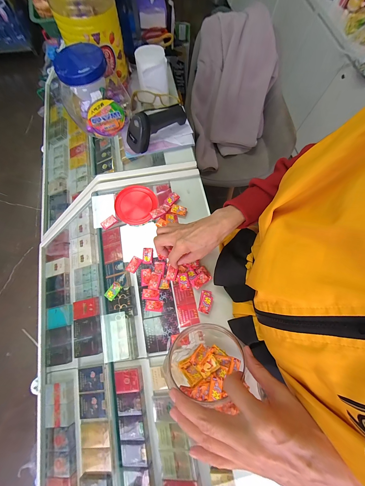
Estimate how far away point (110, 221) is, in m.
0.441
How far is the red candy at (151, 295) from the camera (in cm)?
40.6
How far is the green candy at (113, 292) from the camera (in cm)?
40.0
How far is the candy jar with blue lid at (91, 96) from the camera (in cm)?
45.3
